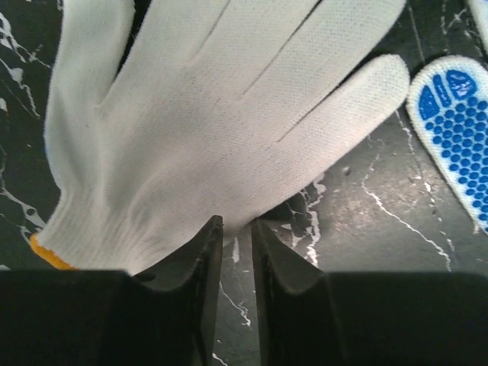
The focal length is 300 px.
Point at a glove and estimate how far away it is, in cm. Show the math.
Pixel: (221, 117)
Endpoints: (45, 137), (364, 137)
Size in pixels = 364 - 45 = 319 px
Real size ~ 15.7 cm
Depth = focal length * real size / size in pixels = 300 * 15.7 / 319 = 14.8 cm
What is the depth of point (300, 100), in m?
0.128
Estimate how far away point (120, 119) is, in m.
0.145
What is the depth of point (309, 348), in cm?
4.2
